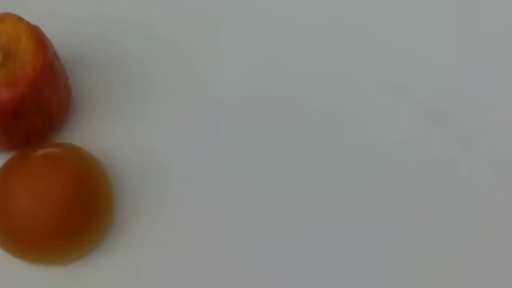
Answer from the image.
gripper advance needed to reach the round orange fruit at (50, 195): 22.4 centimetres.
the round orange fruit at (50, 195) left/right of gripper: Left.
